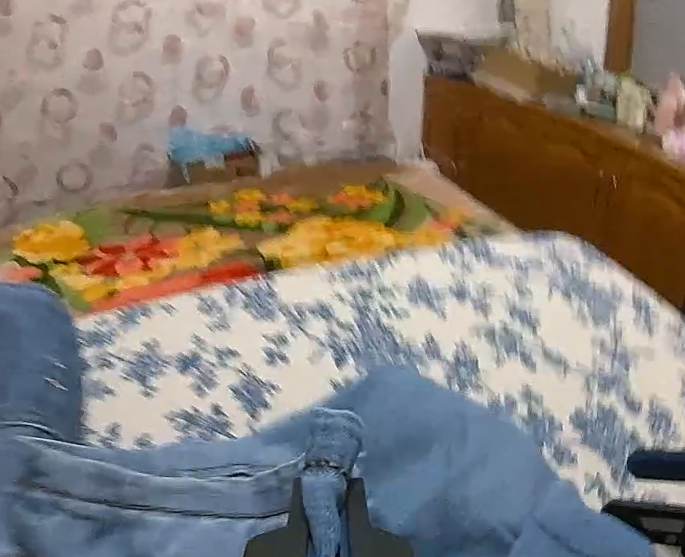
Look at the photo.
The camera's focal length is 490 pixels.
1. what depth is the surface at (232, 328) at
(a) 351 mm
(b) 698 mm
(a)
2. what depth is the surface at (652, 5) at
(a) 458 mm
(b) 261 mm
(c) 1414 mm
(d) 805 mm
(c)
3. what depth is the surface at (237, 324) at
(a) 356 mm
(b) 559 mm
(a)
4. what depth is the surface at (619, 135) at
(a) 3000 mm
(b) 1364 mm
(b)
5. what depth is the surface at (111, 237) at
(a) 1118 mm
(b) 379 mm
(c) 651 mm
(a)
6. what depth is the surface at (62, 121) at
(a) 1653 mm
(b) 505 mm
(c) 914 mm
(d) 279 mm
(a)
